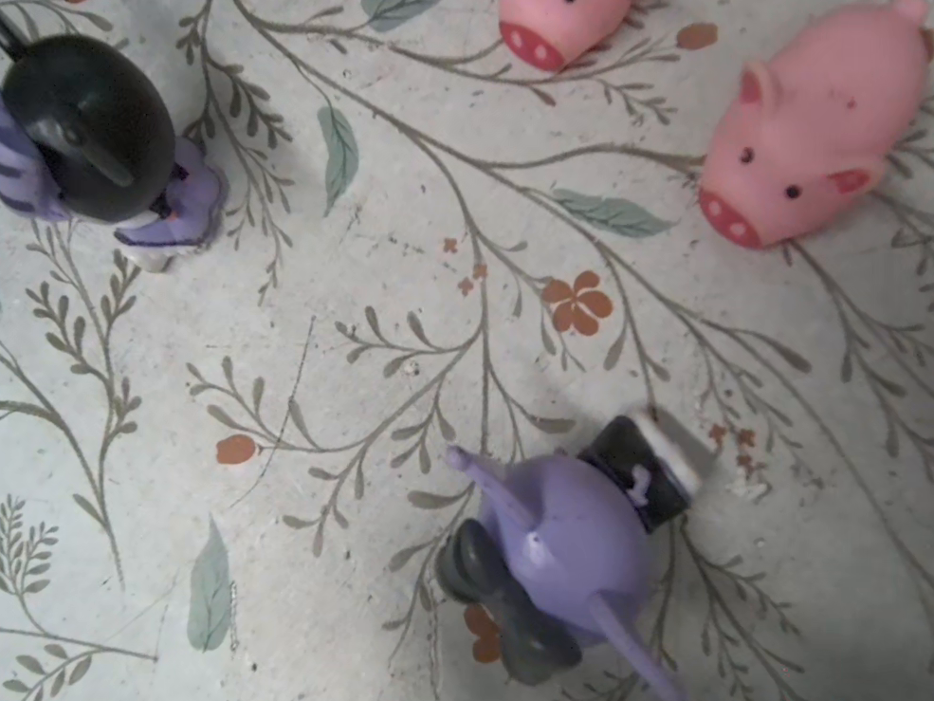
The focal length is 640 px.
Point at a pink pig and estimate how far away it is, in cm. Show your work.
Location: (814, 122)
Edge pixels: (743, 72), (887, 151)
Size in the image = √((887 - 743)² + (151 - 72)²) = 164 px
Actual size ≈ 3.2 cm
Depth = focal length · actual size / size in the image = 640 · 3.2 / 164 = 12.5 cm
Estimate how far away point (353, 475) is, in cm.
15.8
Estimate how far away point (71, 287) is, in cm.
17.4
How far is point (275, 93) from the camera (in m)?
0.17
